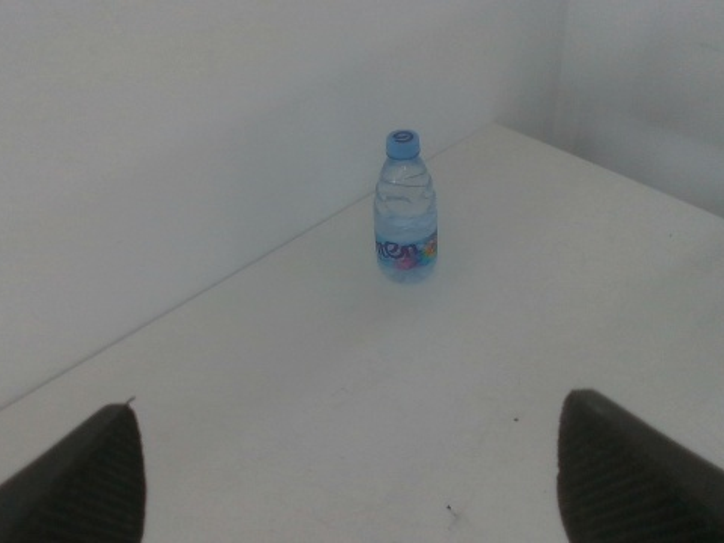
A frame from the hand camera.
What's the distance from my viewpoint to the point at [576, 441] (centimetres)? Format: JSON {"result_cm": 11.2}
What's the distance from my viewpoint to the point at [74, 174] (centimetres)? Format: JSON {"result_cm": 58.2}
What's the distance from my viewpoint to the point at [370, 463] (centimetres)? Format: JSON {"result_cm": 57.7}
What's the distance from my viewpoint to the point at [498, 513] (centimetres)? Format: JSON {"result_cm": 53.4}
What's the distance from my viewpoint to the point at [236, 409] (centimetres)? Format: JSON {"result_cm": 63.3}
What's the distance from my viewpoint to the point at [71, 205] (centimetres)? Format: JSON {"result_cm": 59.6}
